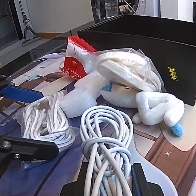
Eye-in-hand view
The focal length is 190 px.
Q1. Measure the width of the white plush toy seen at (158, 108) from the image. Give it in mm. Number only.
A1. 31

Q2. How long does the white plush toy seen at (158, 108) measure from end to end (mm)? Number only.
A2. 46

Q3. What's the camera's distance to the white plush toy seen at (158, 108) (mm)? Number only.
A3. 173

